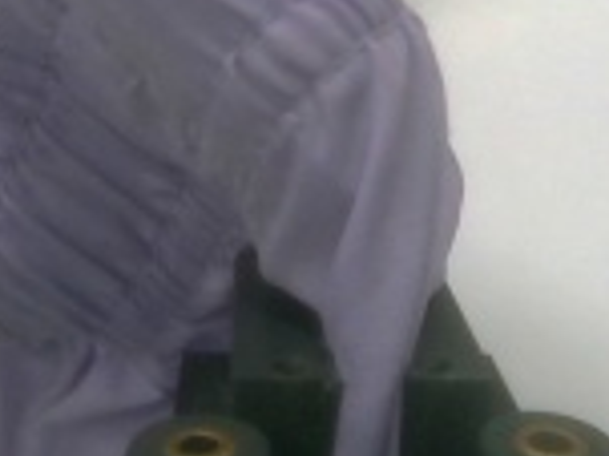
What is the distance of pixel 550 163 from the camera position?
1.091ft

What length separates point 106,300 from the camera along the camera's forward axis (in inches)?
4.86

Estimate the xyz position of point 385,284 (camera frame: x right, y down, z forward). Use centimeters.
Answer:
(0.8, 0.5, 8.4)

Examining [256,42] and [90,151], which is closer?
[256,42]

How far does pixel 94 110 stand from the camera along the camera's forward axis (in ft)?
0.341

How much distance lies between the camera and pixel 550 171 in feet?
1.082

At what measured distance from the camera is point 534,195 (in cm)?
32.1

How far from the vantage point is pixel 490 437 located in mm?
71

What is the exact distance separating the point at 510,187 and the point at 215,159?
0.250 m

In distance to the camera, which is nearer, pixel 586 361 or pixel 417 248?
pixel 417 248

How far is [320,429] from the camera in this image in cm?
7.8

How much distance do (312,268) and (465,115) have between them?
11.44 inches

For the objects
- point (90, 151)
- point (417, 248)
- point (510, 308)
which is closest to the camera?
point (417, 248)

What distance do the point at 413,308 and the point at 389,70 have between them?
0.91 inches

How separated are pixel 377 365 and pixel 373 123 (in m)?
0.023

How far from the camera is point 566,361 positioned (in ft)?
0.859

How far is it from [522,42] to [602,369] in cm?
19.2

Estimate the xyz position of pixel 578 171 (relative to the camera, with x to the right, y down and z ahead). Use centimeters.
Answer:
(10.0, -2.0, 32.7)

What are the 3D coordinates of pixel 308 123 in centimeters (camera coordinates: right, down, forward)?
(0.0, -1.0, 8.5)

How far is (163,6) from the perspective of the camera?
8.9 centimetres

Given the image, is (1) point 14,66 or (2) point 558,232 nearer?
(1) point 14,66

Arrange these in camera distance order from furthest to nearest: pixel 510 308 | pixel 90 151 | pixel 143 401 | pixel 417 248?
pixel 510 308 > pixel 143 401 > pixel 90 151 > pixel 417 248

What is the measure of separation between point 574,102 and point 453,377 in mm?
304
